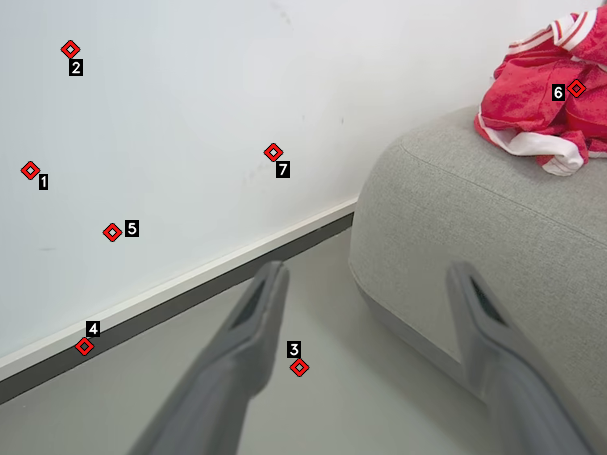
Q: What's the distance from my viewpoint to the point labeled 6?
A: 14.9 inches
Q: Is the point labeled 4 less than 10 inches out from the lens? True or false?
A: False
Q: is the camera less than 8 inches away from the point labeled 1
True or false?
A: False
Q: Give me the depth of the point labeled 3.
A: 23.5 inches
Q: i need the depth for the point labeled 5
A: 21.7 inches
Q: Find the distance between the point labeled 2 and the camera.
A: 17.1 inches
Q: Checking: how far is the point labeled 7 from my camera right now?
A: 26.1 inches
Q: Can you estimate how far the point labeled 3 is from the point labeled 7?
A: 13.6 inches
